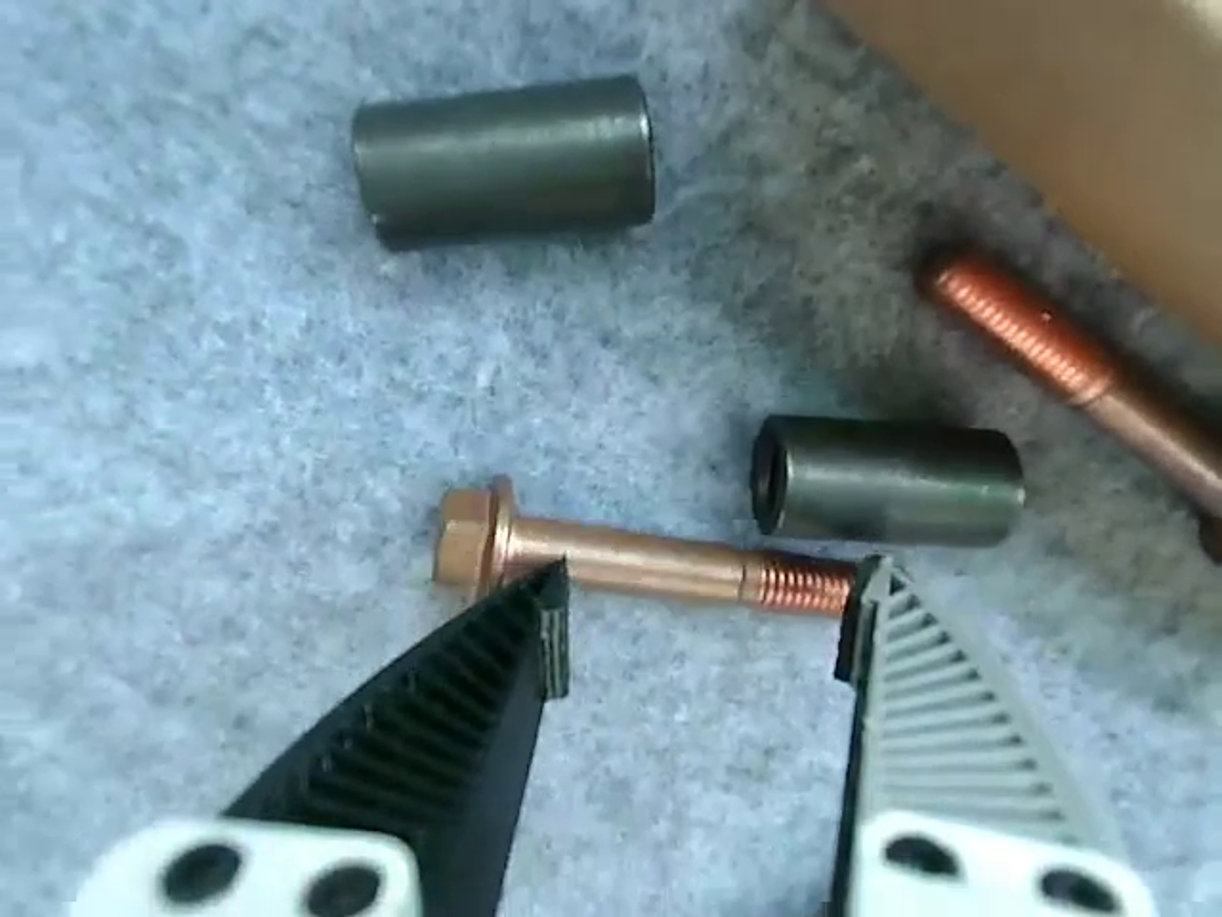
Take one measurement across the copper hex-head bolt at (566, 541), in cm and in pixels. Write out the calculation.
Real size ≈ 5.2 cm
Edge pixels: (439, 534), (790, 555)
Apparent size = sqrt((790 - 439)^2 + (555 - 534)^2) = 352 px
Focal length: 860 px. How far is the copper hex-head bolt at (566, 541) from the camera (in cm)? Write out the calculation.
Depth = focal length * real size / apparent size = 860 * 5.2 / 352 = 12.7 cm
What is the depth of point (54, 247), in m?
0.111
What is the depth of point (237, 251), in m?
0.113
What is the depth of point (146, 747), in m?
0.140
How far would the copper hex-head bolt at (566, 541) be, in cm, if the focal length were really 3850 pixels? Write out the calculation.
Depth = focal length * real size / apparent size = 3850 * 5.2 / 352 = 56.9 cm
